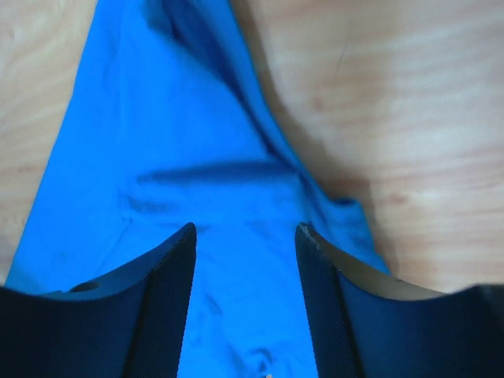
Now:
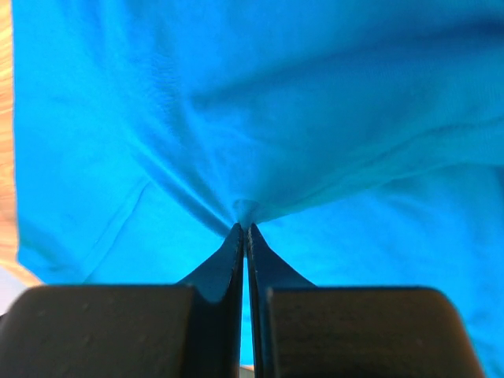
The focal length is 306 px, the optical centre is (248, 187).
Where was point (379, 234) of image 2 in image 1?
[263, 266]
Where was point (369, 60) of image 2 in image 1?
[238, 172]
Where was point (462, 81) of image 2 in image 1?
[276, 185]
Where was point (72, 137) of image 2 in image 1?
[77, 198]
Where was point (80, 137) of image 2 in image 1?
[83, 198]
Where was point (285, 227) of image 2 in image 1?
[210, 262]
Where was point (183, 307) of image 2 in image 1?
on the gripper
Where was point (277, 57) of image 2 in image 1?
[198, 167]
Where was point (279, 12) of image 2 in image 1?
[197, 148]
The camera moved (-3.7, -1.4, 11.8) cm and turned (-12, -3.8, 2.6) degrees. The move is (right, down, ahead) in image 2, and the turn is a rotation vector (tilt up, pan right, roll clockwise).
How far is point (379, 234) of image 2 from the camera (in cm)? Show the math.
In image 1: (263, 266)
Lens distortion: small
Corrected for the turn = (263, 266) rotated by (12, 3.8, -2.6) degrees = (285, 199)
Parallax in x = 285 − 379 = -94 px
Pixels from centre = 285 − 248 = 37 px
Depth = (focal length × move right − pixels from centre × move ahead) / parallax = (306 × (-3.7) − 37 × 11.8) / (-94) = (-1132.2 − 436.6) / (-94) = -1568.8 / (-94) = 16.7 cm
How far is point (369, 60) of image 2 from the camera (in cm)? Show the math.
In image 1: (238, 172)
Lens distortion: small
Corrected for the turn = (238, 172) rotated by (12, 3.8, -2.6) degrees = (256, 106)
Parallax in x = 256 − 369 = -113 px
Pixels from centre = 256 − 248 = 8 px
Depth = (focal length × move right − pixels from centre × move ahead) / parallax = (306 × (-3.7) − 8 × 11.8) / (-113) = (-1132.2 − 94.4) / (-113) = -1226.6 / (-113) = 10.9 cm
